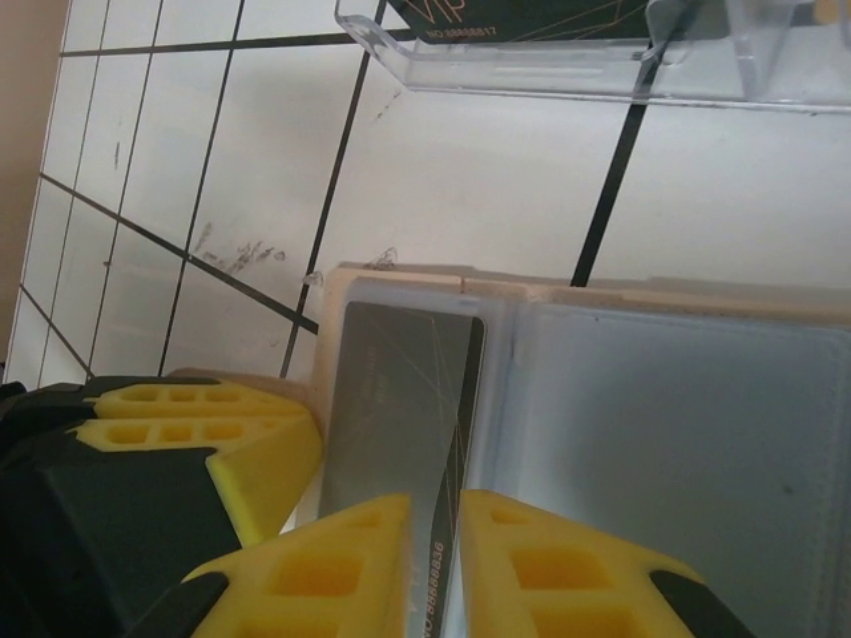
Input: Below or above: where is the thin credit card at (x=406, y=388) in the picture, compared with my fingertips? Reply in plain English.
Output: In the picture, the thin credit card at (x=406, y=388) is above the fingertips.
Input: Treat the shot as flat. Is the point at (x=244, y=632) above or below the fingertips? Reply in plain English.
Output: The point at (x=244, y=632) appears below the fingertips in the shot.
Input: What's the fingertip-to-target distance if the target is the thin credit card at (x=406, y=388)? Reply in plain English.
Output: The gap from the gripper tips to the thin credit card at (x=406, y=388) is around 5.4cm.
